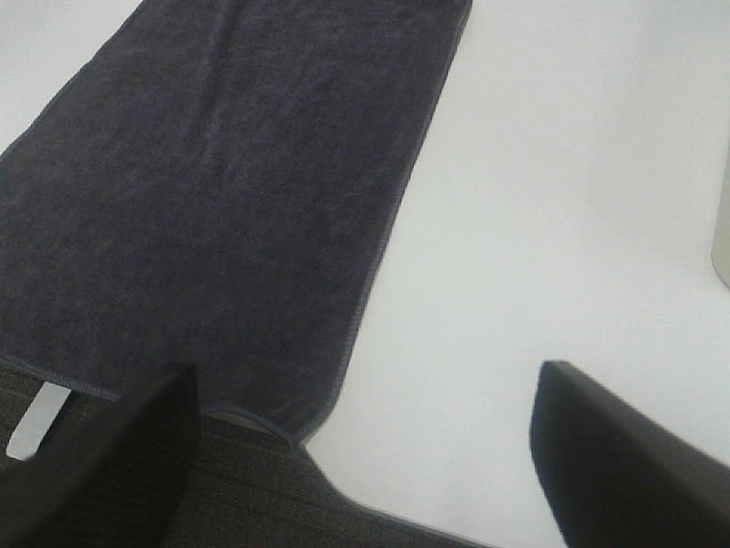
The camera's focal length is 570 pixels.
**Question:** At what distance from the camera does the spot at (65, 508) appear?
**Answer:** approximately 6.9 cm

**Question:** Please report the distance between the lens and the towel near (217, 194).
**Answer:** approximately 41.7 cm

